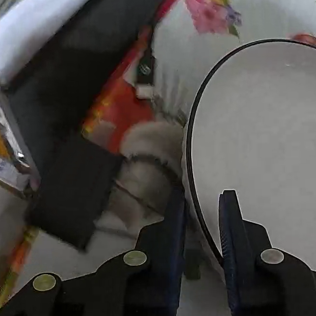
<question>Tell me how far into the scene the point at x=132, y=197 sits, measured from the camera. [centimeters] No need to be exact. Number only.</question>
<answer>14</answer>
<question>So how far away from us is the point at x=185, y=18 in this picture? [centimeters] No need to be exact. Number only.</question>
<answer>18</answer>
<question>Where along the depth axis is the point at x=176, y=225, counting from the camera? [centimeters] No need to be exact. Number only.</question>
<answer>10</answer>
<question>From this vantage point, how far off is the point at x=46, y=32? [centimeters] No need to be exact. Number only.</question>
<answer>18</answer>
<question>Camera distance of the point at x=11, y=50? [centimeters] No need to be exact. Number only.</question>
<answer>16</answer>
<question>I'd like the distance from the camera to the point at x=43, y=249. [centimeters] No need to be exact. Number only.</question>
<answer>12</answer>
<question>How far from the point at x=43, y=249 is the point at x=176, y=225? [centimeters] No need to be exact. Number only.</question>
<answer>6</answer>
